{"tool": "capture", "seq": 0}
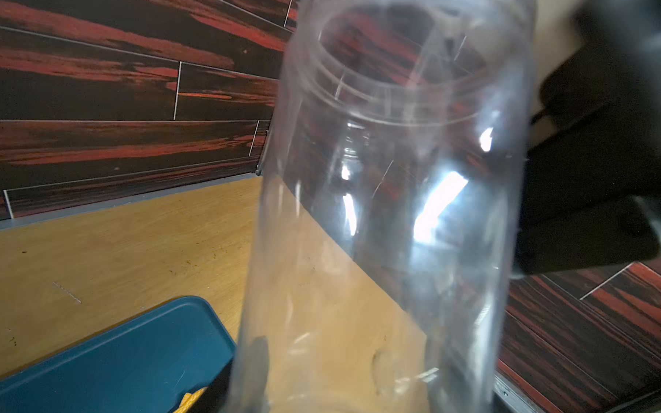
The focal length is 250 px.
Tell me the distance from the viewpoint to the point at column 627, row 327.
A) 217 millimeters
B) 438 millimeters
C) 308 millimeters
B) 438 millimeters
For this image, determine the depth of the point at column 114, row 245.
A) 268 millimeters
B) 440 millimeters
B) 440 millimeters
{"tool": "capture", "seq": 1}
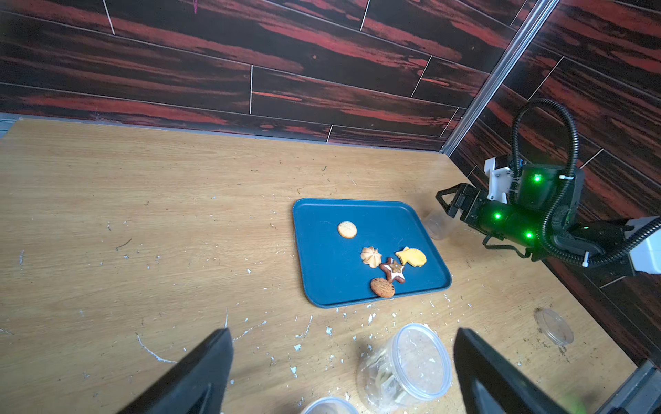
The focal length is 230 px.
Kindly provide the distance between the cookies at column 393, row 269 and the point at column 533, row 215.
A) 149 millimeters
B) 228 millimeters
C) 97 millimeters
B) 228 millimeters
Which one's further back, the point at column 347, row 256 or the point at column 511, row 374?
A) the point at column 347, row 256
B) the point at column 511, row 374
A) the point at column 347, row 256
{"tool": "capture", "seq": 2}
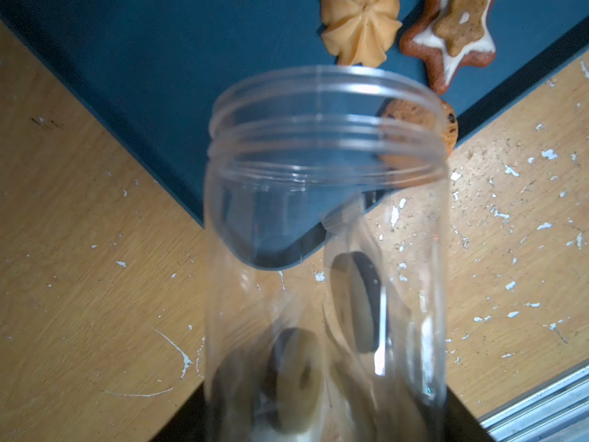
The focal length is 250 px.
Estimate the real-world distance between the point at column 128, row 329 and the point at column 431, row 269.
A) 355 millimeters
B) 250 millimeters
B) 250 millimeters
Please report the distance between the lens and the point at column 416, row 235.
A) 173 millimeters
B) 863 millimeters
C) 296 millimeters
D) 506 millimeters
A) 173 millimeters
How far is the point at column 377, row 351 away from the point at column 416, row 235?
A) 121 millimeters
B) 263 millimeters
A) 121 millimeters
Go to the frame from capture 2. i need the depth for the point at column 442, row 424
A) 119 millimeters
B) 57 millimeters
B) 57 millimeters
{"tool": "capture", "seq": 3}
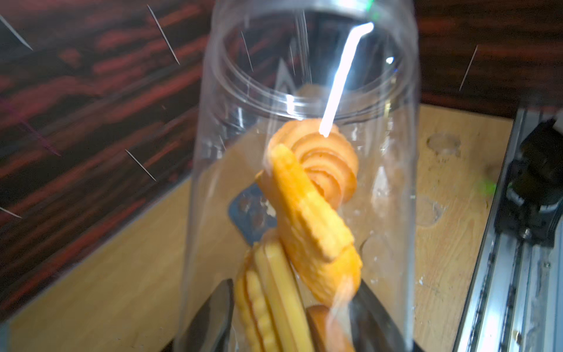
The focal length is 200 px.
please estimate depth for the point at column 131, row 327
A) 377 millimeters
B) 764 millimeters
A) 377 millimeters
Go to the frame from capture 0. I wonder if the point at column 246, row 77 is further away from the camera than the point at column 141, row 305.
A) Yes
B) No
A) Yes
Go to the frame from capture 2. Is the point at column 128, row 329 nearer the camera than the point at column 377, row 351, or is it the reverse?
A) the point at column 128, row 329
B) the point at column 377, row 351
B) the point at column 377, row 351
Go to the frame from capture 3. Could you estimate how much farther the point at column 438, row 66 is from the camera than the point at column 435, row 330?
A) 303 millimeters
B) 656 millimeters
A) 303 millimeters
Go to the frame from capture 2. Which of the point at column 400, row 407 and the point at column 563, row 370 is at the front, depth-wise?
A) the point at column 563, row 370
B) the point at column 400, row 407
B) the point at column 400, row 407
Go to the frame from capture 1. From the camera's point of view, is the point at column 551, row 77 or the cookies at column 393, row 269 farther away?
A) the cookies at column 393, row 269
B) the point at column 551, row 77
B) the point at column 551, row 77
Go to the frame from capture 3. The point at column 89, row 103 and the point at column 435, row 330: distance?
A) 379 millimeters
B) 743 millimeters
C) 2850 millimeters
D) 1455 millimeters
B) 743 millimeters
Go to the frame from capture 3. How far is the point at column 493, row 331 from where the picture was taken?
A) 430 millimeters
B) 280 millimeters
B) 280 millimeters
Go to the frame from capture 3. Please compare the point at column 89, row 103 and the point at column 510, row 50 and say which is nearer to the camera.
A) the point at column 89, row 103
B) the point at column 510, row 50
A) the point at column 89, row 103
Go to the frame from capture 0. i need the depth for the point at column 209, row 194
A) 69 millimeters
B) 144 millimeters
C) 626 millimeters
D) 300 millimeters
C) 626 millimeters
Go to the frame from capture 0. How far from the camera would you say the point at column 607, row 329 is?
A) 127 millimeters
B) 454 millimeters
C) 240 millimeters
B) 454 millimeters
